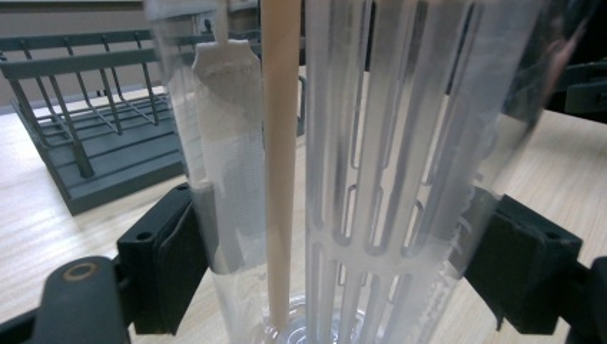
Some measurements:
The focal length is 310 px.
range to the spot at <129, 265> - 2.6 inches
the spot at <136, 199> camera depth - 9.4 inches
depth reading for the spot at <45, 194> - 9.4 inches
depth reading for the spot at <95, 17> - 53.4 inches
